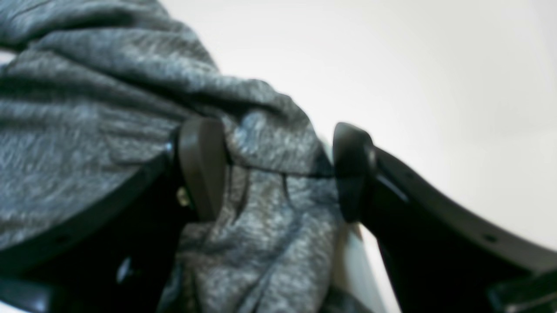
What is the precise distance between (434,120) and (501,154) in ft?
0.121

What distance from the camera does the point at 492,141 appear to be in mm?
123

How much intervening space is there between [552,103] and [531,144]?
0.095ft

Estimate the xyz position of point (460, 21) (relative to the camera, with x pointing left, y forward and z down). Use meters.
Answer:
(-0.109, 0.142, -0.082)

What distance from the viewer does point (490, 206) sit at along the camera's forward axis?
0.115 meters

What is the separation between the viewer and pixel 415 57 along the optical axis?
137 mm

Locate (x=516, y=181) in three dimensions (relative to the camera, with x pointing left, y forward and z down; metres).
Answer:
(-0.118, 0.117, 0.012)

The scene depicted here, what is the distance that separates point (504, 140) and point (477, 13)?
0.266ft

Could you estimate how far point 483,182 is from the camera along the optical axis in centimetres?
11.8

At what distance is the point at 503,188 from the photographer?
0.383 feet

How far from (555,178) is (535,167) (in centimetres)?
1.1

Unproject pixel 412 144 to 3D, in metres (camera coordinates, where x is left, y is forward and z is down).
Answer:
(-0.069, 0.124, -0.006)

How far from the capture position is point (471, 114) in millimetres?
127

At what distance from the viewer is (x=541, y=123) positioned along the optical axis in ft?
0.406

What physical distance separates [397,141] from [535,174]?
7.0 cm

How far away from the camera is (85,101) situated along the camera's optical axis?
11.5 cm

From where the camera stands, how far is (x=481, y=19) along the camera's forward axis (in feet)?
0.466
